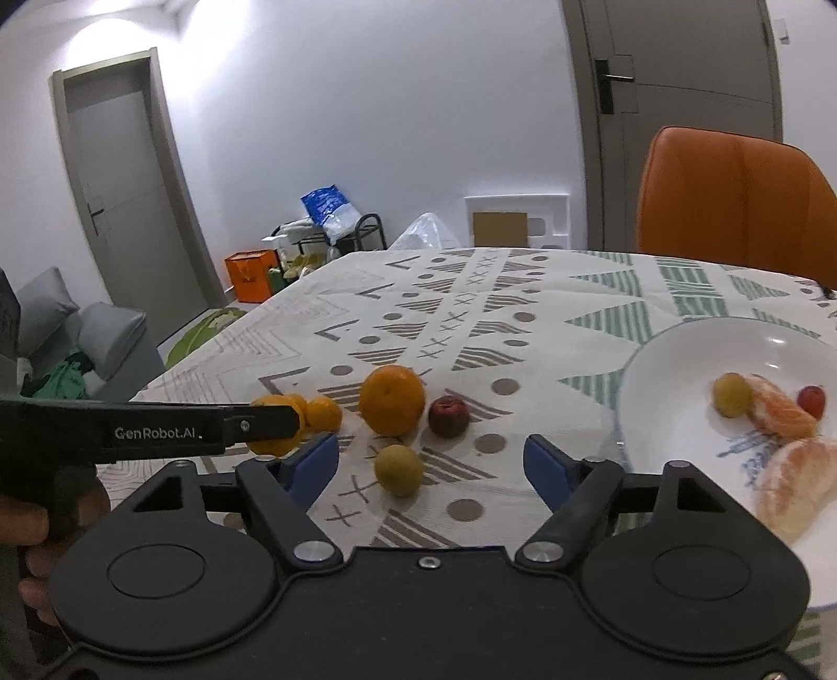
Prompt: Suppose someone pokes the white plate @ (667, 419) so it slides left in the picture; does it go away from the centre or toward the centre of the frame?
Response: toward the centre

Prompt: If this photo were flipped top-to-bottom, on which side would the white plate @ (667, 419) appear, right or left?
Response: right

